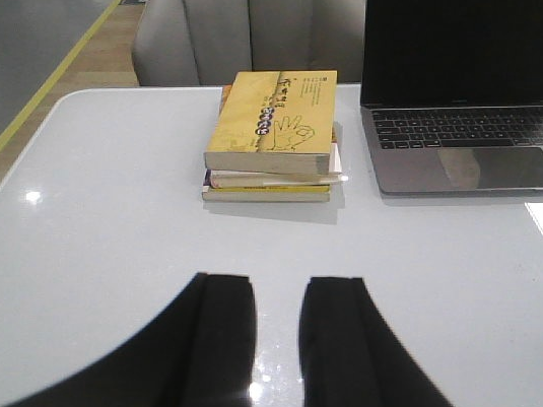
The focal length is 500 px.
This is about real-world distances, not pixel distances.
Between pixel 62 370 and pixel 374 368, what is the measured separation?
41.8cm

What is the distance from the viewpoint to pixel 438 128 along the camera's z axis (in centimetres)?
69.6

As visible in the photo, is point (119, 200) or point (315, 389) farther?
point (119, 200)

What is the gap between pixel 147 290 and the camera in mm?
499

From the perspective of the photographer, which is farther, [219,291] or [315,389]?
[219,291]

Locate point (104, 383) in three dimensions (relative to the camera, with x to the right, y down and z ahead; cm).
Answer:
(-2.4, 2.5, 7.2)

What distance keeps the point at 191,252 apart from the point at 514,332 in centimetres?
32.3

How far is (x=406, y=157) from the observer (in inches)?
25.32

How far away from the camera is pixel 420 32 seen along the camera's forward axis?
0.69 metres

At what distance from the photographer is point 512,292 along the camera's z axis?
1.577 feet

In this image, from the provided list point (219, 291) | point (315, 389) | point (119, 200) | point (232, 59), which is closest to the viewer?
point (315, 389)

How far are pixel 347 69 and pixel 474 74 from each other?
1.115 ft

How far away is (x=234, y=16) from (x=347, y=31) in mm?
241

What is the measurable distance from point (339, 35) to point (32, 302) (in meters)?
0.76

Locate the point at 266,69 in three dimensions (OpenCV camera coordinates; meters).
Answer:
(-0.011, -0.302, 1.119)

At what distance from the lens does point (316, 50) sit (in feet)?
3.45

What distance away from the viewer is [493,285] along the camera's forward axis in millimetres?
488

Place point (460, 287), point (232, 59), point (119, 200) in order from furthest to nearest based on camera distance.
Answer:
point (232, 59)
point (119, 200)
point (460, 287)

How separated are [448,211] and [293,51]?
62.5 cm

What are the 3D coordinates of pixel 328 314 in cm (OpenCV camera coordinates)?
(1.1, 2.2, 9.8)

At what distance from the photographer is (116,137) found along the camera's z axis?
0.72 m

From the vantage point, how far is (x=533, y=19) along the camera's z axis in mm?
684

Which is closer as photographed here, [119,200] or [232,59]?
[119,200]
